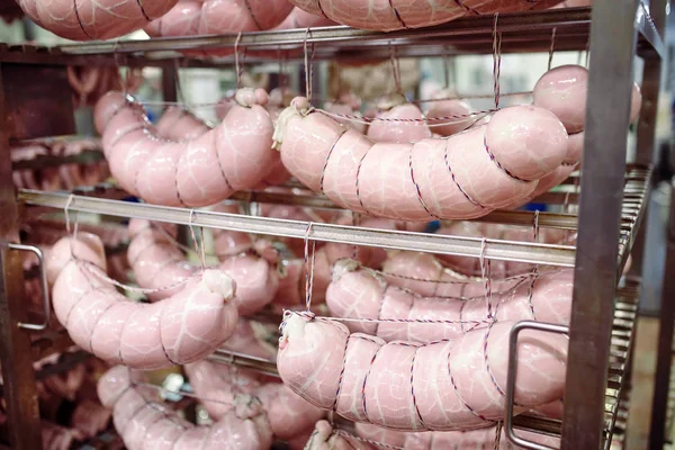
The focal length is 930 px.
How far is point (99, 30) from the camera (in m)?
1.539
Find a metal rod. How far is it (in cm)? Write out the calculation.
Location: (311, 230)
Endpoints: (23, 198), (572, 257)
Span in the image = sqrt((572 - 23)^2 + (257 - 198)^2) = 552 px
Real span ≈ 82.4 cm
Distance from the camera = focal length * real span / span in the image = 930 * 82.4 / 552 = 138.8 cm
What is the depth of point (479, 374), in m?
1.288
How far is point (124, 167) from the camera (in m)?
1.638
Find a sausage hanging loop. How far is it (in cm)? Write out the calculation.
Location: (496, 60)
Endpoints: (496, 12), (497, 108)
Span in the image = sqrt((497 - 496)^2 + (108 - 12)^2) = 96 px
Real span ≈ 13.8 cm
Distance from the camera = focal length * real span / span in the image = 930 * 13.8 / 96 = 133.7 cm
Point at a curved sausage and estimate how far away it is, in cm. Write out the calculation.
Location: (423, 163)
Endpoints: (284, 163), (563, 159)
Span in the image = sqrt((563 - 284)^2 + (163 - 159)^2) = 279 px
Real span ≈ 39.4 cm
Distance from the camera = focal length * real span / span in the image = 930 * 39.4 / 279 = 131.3 cm
